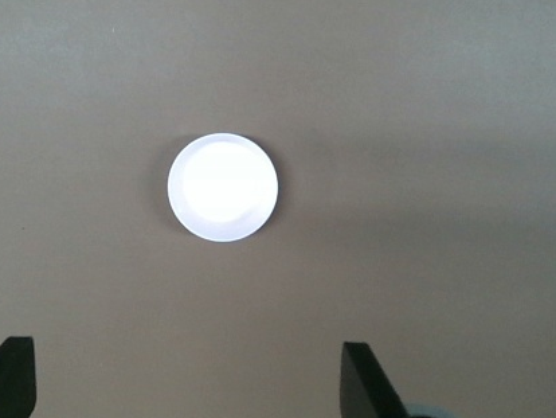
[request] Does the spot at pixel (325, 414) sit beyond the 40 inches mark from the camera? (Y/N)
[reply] N
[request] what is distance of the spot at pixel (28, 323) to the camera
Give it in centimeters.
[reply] Looks like 61.7 centimeters.
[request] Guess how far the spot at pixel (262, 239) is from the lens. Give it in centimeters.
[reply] I'd estimate 62.1 centimeters.
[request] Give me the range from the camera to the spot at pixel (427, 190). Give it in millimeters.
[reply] It's about 625 millimeters away.
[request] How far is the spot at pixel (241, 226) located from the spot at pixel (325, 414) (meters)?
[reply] Straight line: 0.269 meters.
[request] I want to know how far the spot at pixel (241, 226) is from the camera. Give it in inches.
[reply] Somewhere near 23.2 inches.
